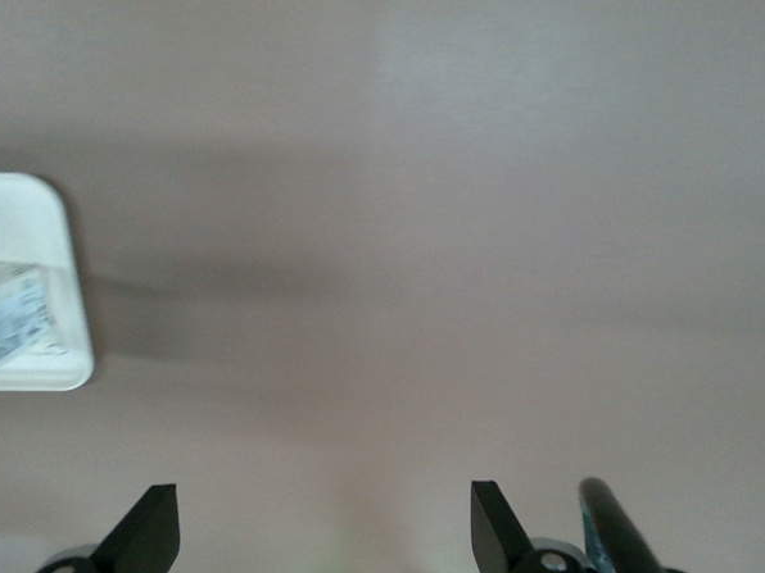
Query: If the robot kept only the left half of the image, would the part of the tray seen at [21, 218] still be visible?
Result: yes
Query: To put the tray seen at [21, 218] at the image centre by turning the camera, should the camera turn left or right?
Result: left
